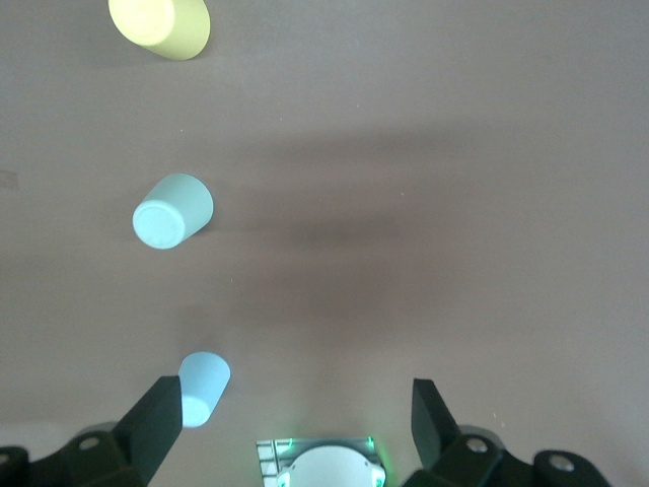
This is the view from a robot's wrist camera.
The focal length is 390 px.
Estimate the camera's range to pixel (124, 172). A rough figure will do. Reply in plain English.
It's roughly 48 cm from the lens.
How far does pixel (241, 117) lie from the point of view of this shot? A rough figure will do. Reply in plain English.
Close to 45 cm.
Tell me the distance between the camera and pixel (390, 27). A rough figure will do. Reply in plain English.
It's 41 cm away.
